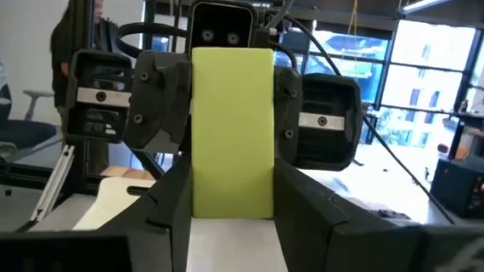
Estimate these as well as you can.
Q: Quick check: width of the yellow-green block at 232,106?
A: Best guess: 28 mm.
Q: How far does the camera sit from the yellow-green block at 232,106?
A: Depth: 96 mm.
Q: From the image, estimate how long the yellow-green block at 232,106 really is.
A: I make the yellow-green block at 232,106 about 58 mm.
